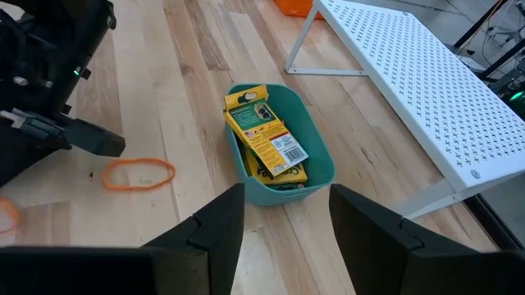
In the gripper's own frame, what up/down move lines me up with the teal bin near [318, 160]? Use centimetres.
The gripper's vertical error to the teal bin near [318, 160], expressed in its own frame, is 7.4 cm down.
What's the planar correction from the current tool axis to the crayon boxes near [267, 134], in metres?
It's 0.006 m to the left and 0.043 m down in the gripper's frame.
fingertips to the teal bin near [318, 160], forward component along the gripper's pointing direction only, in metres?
Estimated 0.211 m.
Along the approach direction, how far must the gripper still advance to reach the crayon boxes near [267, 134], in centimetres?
21.9 cm along the approach axis.
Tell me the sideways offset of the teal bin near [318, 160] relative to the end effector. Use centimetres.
Just about 5.8 cm to the right.
